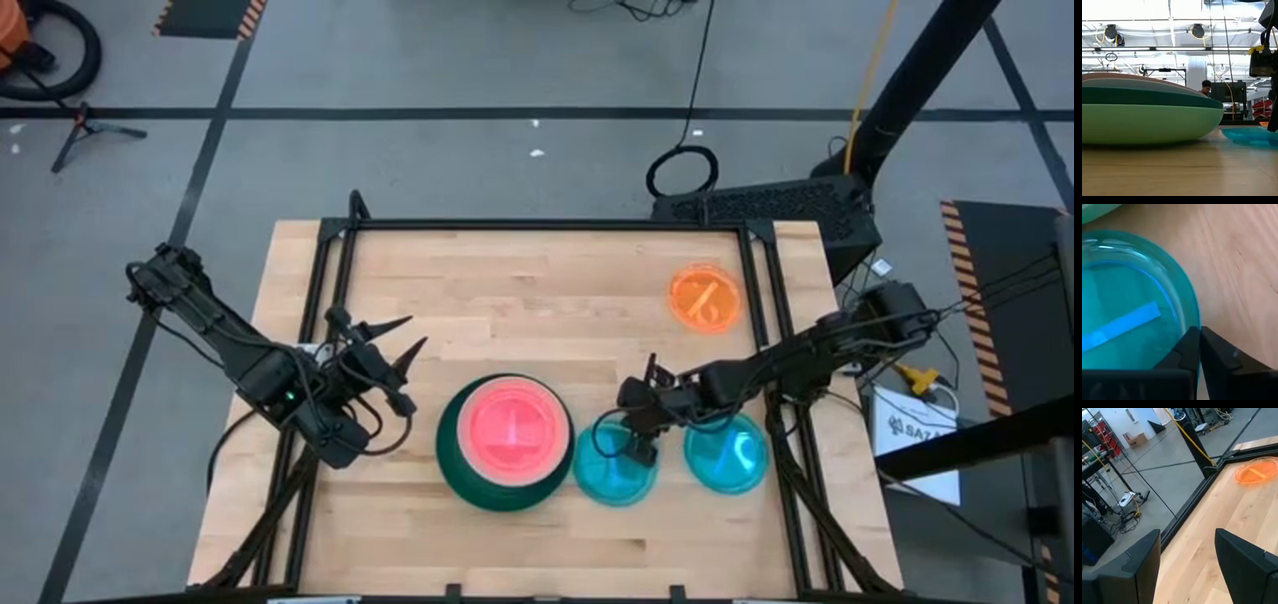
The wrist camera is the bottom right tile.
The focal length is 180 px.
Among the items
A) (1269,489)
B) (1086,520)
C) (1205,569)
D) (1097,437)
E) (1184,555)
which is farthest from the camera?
(1097,437)

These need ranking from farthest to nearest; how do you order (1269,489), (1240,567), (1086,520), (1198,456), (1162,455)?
(1162,455)
(1086,520)
(1198,456)
(1269,489)
(1240,567)

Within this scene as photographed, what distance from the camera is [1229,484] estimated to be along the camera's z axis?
0.677m

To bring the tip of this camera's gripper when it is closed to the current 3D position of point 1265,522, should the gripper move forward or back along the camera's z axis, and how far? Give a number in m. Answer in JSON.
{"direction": "forward", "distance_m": 0.361}

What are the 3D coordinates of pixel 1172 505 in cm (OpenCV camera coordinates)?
(-10.9, -0.3, 248.9)

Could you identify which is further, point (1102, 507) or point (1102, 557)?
point (1102, 507)

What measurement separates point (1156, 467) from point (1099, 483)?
1.338m

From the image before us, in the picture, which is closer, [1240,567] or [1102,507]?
[1240,567]

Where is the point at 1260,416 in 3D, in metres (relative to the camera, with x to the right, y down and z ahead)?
(1.535, -1.720, 3.468)

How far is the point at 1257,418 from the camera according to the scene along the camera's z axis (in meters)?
3.472

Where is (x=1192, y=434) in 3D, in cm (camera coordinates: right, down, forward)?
(10.5, -63.0, 156.4)

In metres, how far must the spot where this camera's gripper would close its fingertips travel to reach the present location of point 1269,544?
0.374

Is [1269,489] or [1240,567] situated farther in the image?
[1269,489]

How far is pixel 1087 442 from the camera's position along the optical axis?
2372 mm

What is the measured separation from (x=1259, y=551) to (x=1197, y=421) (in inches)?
198.31

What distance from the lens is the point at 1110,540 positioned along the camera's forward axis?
242.2cm

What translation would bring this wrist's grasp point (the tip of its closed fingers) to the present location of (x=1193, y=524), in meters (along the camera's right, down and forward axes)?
(0.042, 0.043, 0.489)

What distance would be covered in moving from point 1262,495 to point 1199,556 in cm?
27.1

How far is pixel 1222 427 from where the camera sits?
3980 millimetres

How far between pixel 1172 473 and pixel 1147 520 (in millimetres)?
1267

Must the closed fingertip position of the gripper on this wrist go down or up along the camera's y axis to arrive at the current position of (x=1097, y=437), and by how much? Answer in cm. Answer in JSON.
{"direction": "up", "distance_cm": 99.1}

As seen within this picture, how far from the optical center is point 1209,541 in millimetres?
511

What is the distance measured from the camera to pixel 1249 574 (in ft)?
0.225

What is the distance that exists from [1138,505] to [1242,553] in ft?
9.914

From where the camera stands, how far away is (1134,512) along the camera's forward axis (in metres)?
2.787

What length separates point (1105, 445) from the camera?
8.408 feet

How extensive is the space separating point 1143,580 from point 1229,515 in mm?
509
